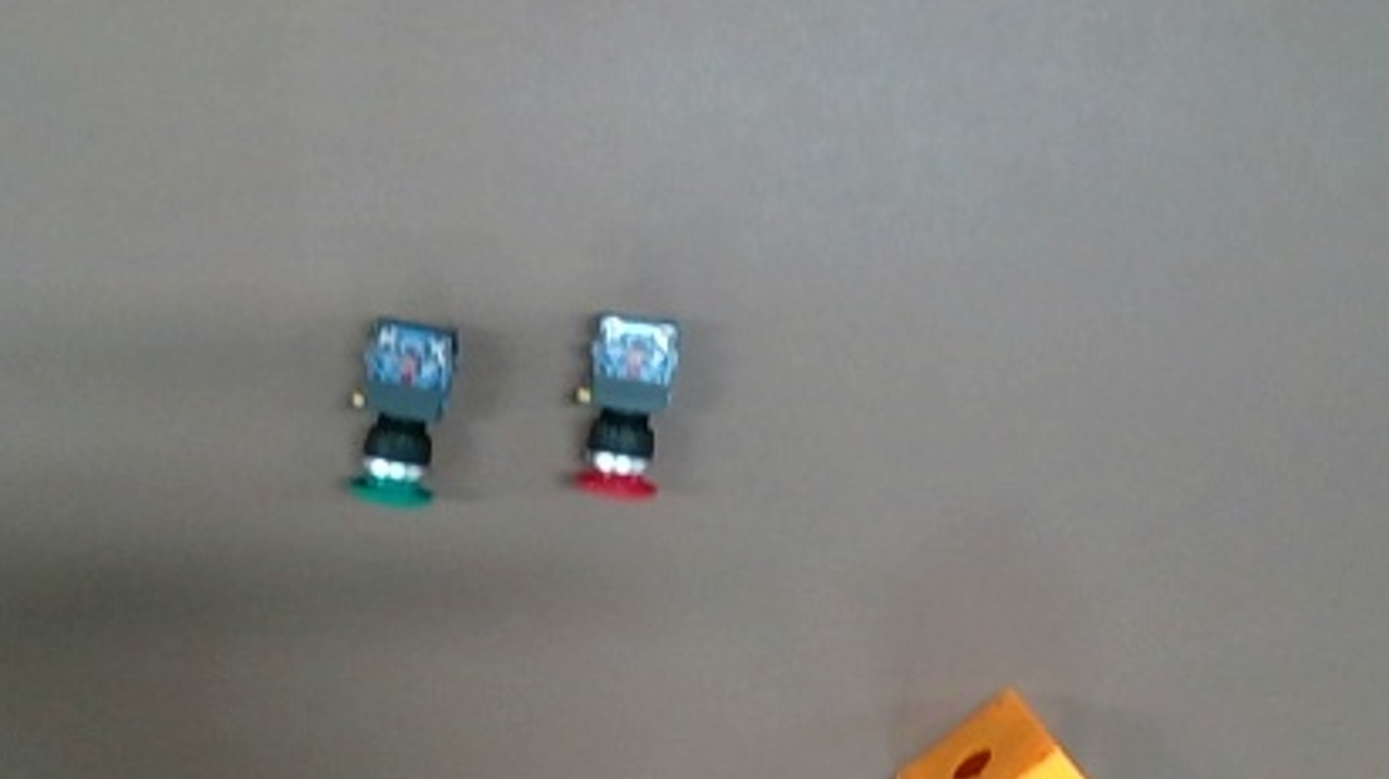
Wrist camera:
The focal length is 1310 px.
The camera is 0.59 m above the table.
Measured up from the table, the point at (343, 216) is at 0.00 m.
